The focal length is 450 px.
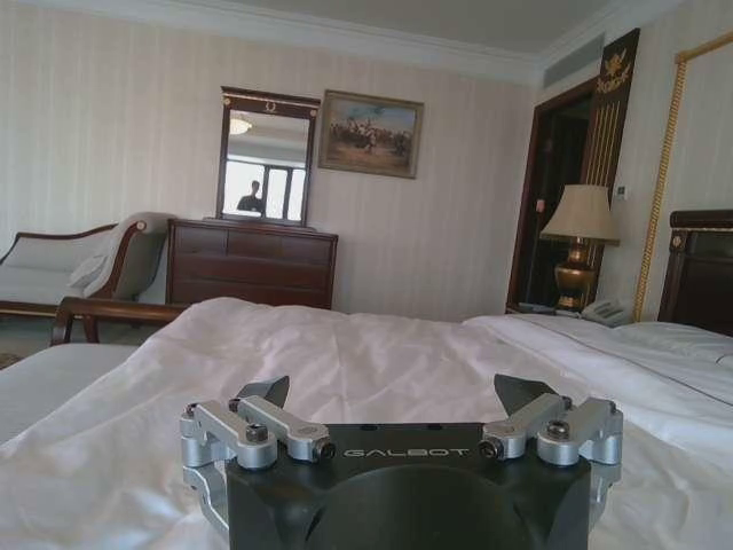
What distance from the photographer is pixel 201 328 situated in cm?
127.7

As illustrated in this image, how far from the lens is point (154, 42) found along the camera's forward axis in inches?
129.27

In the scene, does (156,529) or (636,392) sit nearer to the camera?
(156,529)

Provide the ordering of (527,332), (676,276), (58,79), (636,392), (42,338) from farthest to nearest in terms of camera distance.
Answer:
(58,79) > (42,338) > (676,276) > (527,332) > (636,392)

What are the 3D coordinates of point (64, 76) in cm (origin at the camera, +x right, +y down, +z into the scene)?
(-218.5, -147.3, 323.0)

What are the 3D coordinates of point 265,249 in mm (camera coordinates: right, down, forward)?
(-711, -216, 3123)

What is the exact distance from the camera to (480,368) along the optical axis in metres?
1.183

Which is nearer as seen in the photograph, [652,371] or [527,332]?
[652,371]

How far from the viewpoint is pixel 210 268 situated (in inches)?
121.68

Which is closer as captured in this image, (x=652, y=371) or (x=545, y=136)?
(x=652, y=371)

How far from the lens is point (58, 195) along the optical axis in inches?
131.09

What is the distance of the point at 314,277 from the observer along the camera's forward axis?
10.496ft

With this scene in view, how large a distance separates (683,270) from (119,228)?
3.091m

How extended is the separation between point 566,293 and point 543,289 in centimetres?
106.4

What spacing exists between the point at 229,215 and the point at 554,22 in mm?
2705

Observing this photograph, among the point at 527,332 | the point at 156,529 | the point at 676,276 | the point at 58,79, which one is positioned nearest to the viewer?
the point at 156,529

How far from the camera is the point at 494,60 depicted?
3.648 m

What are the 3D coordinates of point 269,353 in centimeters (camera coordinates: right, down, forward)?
(-24.4, 18.1, 112.1)

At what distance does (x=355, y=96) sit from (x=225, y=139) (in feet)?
3.467

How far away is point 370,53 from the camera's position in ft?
11.506

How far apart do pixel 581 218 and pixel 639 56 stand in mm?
1006

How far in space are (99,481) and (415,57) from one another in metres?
3.696

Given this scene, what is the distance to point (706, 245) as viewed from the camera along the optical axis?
195.7cm
